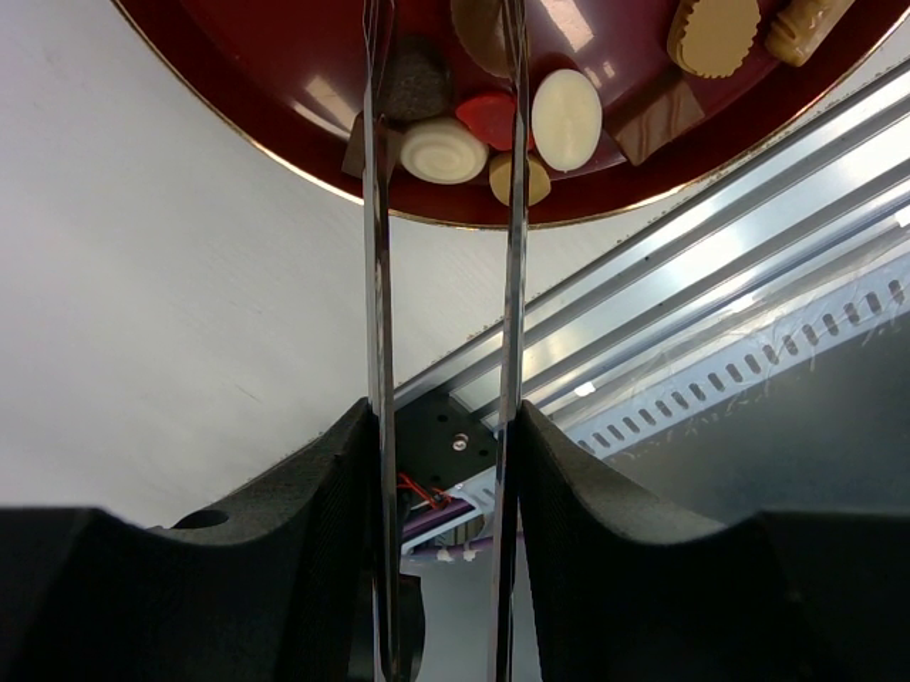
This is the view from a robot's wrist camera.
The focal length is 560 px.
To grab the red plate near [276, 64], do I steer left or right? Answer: Looks like left.
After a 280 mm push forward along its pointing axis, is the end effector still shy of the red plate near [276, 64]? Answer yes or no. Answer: no
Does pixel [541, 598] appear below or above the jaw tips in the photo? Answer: In the photo, pixel [541, 598] is below the jaw tips.
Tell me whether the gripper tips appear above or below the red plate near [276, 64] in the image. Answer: In the image, the gripper tips are below the red plate near [276, 64].
